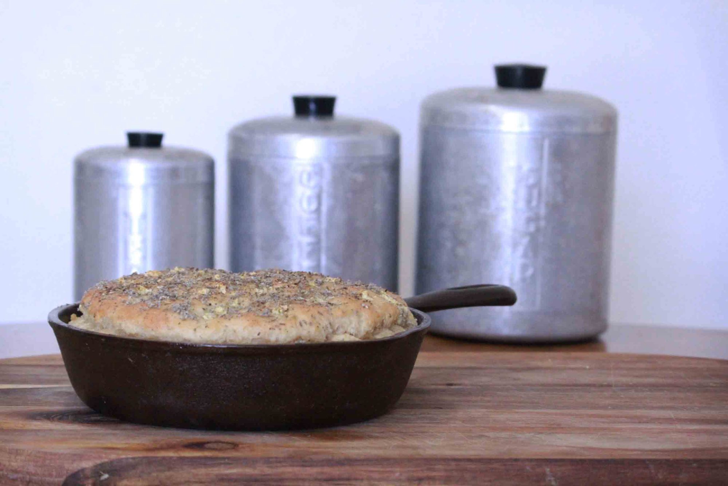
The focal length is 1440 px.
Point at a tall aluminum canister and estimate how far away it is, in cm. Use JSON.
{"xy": [519, 205], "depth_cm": 114.6}
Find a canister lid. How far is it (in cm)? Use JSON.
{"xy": [518, 107], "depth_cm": 113.7}
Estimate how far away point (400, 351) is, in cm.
81.0
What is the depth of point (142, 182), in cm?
112.9
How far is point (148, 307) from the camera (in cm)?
79.7
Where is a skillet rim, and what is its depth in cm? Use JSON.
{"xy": [220, 349], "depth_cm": 75.3}
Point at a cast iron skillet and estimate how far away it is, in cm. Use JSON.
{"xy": [252, 373], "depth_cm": 76.5}
